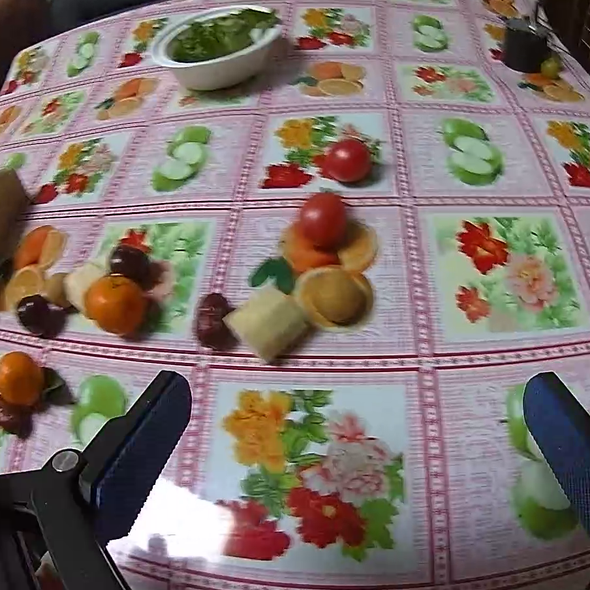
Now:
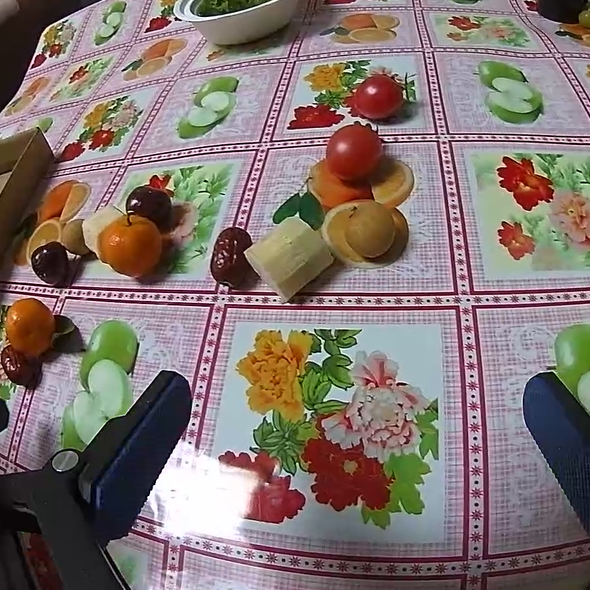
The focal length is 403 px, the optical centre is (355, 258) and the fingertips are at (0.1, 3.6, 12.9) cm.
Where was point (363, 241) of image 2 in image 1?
[333, 307]
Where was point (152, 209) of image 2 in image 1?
[134, 269]
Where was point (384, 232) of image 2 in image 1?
[352, 299]
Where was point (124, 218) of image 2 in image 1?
[108, 278]
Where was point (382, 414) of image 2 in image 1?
[355, 465]
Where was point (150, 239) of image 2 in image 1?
[134, 300]
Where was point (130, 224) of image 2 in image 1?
[115, 286]
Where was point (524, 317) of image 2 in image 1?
[479, 376]
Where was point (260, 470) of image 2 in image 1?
[249, 516]
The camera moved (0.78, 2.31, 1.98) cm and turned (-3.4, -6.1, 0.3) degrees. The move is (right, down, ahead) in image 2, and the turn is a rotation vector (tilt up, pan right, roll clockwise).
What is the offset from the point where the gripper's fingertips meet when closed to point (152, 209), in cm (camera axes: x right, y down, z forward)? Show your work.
In image 1: (134, 269)
Lens distortion: too large to triangulate
Depth: about 22.1 cm
Right of the camera: about -12.3 cm
Down from the camera: about -3.0 cm
From the fingertips = (right, down, depth) - fingertips = (-12.3, -3.0, 22.1) - (0.1, 3.6, 12.9) = (-12.4, -6.6, 9.2) cm
Between the fingers? no
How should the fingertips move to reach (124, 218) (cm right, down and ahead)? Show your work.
In image 1: (108, 278)
Lens distortion: too large to triangulate
Depth: about 20.1 cm
Right of the camera: about -13.1 cm
Down from the camera: about -2.3 cm
From the fingertips = (right, down, depth) - fingertips = (-13.1, -2.3, 20.1) - (0.1, 3.6, 12.9) = (-13.2, -5.9, 7.2) cm
Between the fingers? no
